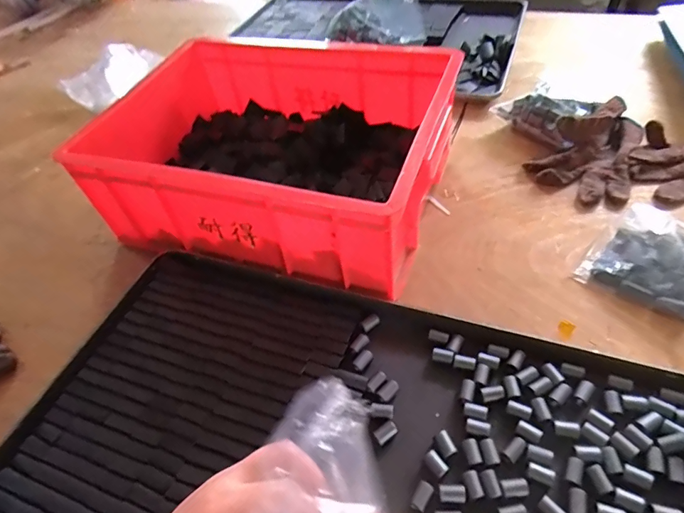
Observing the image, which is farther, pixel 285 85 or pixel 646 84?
pixel 646 84

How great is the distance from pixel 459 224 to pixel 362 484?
1.324ft

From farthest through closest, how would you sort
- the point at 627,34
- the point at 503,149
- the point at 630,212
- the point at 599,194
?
the point at 627,34, the point at 503,149, the point at 599,194, the point at 630,212

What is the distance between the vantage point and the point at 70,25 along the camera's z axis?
1154mm

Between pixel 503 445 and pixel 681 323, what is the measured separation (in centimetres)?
23.0

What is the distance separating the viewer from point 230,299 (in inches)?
20.22

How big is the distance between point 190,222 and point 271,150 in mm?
168

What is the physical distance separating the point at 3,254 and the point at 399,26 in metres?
0.796

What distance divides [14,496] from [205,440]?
0.550 feet

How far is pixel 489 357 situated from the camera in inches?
17.02

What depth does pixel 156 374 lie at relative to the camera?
1.518ft

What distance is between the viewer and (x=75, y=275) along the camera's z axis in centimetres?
61.8

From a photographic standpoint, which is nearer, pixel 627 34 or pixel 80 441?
pixel 80 441

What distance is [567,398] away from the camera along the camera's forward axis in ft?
1.323

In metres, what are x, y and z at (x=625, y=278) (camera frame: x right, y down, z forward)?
(0.296, 0.023, 0.473)

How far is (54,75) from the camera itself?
1.048m

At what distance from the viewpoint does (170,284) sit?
1.766 ft

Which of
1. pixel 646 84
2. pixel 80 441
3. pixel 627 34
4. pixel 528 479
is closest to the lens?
pixel 528 479

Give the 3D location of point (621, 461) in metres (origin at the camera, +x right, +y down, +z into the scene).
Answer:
(0.222, 0.163, 0.360)

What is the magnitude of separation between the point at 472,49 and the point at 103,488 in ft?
2.784

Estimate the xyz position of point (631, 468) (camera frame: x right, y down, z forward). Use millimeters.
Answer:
(227, 167, 355)

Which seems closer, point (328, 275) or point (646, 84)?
point (328, 275)

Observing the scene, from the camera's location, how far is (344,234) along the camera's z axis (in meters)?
0.436
